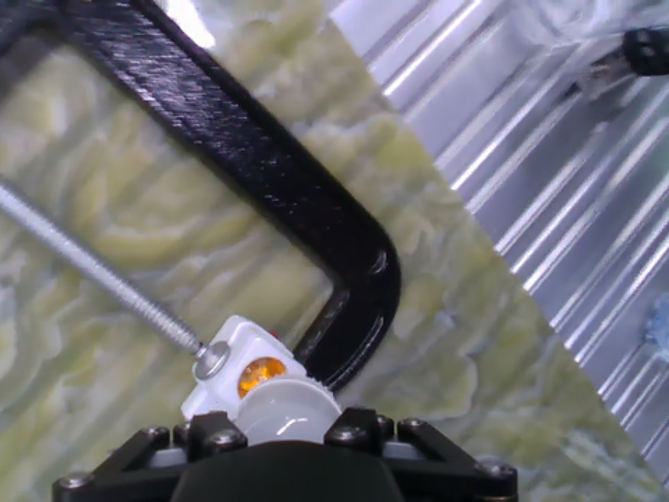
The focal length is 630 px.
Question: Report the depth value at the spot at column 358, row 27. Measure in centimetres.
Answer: 37.9 centimeters, roughly.

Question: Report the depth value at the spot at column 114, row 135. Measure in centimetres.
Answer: 32.2 centimeters, roughly.

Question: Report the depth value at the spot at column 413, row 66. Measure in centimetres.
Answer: 40.0 centimeters, roughly.

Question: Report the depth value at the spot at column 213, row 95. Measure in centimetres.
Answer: 33.1 centimeters, roughly.

